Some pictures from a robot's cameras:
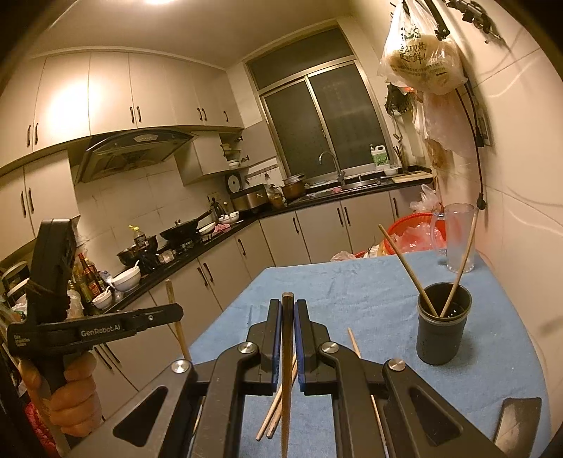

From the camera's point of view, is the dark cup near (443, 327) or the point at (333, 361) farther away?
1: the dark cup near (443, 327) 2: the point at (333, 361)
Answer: 1: the dark cup near (443, 327)
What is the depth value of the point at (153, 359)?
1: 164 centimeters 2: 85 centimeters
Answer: 2: 85 centimeters
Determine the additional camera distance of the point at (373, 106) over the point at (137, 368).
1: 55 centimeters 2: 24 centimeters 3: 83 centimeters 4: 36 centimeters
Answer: 3: 83 centimeters
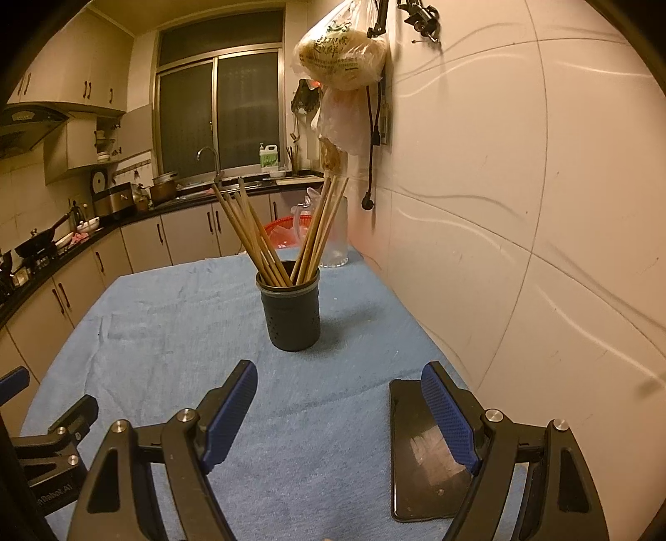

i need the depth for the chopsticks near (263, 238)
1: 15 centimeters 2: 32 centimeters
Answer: 2: 32 centimeters
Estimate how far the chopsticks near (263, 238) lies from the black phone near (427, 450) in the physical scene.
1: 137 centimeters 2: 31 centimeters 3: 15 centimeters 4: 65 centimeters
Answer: 2: 31 centimeters
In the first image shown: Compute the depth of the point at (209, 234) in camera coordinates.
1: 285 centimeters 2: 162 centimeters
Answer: 2: 162 centimeters
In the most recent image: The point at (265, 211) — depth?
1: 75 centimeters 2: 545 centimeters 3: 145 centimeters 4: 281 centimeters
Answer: 3: 145 centimeters
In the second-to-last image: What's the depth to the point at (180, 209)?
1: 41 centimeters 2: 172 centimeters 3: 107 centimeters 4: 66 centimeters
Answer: 2: 172 centimeters
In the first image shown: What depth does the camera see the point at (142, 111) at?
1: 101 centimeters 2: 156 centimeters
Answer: 1: 101 centimeters
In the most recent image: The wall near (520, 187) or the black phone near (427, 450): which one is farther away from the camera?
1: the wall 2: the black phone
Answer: 1: the wall
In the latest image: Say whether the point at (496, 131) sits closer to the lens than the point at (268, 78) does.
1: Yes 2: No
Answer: 1: Yes
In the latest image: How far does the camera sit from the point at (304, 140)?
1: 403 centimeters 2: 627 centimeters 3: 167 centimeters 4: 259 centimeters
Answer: 3: 167 centimeters
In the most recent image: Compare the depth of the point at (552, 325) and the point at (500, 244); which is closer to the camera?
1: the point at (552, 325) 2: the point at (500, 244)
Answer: 1: the point at (552, 325)
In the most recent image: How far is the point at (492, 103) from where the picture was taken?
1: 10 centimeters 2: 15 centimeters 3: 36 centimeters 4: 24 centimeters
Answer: 4: 24 centimeters
